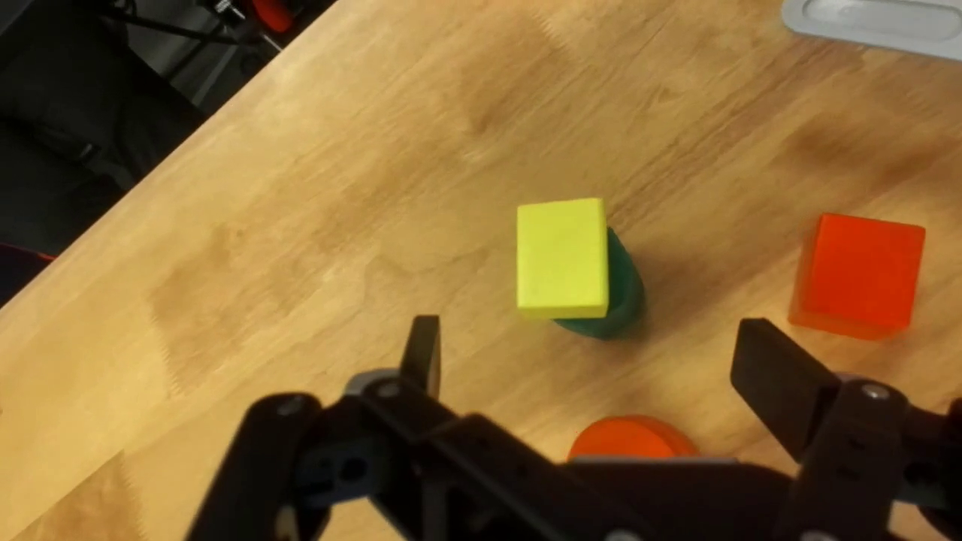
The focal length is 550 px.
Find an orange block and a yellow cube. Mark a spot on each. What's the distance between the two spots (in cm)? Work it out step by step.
Orange block: at (860, 264), depth ≈ 16.8 cm
Yellow cube: at (562, 226), depth ≈ 17.2 cm
Difference in the image plane ≈ 9.1 cm
Depth difference = 17.2 − 16.8 = 0.4 cm
Distance = √(difference in the image plane² + depth difference²) = √(9.1² + 0.4²) = 9.1 cm
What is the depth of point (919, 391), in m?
0.184
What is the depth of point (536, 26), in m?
0.271
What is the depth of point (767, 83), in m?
0.225
